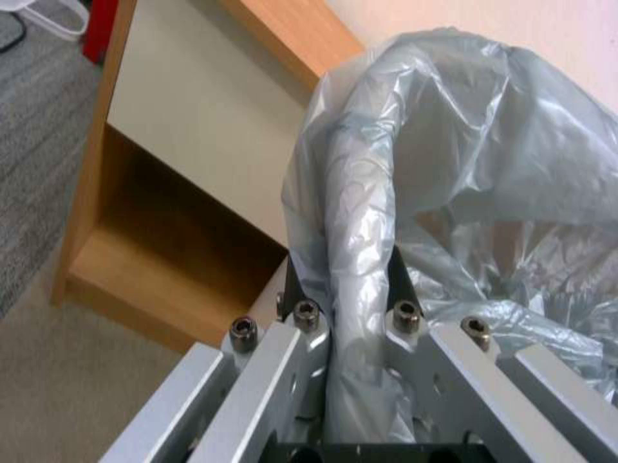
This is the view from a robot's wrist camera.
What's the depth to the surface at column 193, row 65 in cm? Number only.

29.3

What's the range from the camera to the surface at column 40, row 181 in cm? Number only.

53.9

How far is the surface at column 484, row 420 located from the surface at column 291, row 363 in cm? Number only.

4.4

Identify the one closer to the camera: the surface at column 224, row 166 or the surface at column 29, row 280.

surface at column 224, row 166

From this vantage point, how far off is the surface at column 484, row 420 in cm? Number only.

6.5

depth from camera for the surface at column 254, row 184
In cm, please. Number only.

35.6

